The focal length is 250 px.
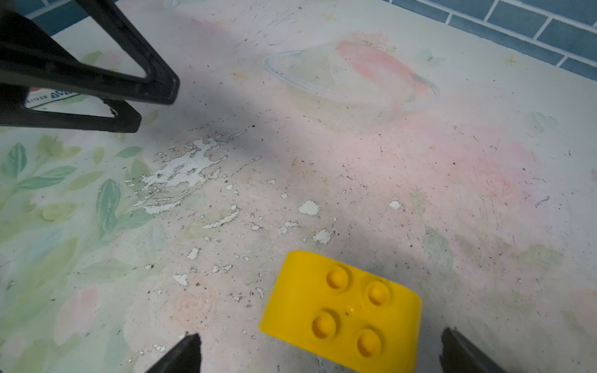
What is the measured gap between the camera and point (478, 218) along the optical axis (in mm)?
277

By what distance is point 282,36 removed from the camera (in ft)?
1.488

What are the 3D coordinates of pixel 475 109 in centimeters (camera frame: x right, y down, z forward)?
(27.1, -10.9, 37.0)

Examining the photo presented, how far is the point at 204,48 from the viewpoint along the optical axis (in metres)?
0.430

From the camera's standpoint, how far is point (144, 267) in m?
0.249

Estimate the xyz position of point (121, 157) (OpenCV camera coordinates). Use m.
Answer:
(-0.212, -0.032, 0.317)

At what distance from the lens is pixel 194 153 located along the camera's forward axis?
321mm

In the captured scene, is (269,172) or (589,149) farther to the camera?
(589,149)

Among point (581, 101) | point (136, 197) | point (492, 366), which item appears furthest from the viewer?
point (581, 101)

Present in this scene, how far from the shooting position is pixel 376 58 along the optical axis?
0.429m

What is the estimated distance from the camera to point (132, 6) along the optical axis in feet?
1.608

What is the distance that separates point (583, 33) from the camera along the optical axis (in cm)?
40.2

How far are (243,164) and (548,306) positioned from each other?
0.358m

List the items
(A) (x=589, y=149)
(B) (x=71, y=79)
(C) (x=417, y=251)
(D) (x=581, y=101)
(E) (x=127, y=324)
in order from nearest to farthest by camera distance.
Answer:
(B) (x=71, y=79) < (E) (x=127, y=324) < (C) (x=417, y=251) < (A) (x=589, y=149) < (D) (x=581, y=101)

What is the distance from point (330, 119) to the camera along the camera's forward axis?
35.4 cm

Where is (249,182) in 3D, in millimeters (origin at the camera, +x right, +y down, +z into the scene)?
(-57, -3, 300)

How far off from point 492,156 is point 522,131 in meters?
0.077

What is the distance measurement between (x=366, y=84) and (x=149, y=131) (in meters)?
0.316

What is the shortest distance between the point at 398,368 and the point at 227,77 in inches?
15.93

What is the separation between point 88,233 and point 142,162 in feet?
0.295

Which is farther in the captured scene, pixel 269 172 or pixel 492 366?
pixel 269 172

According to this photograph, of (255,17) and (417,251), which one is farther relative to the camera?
(255,17)

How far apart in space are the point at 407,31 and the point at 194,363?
563 mm
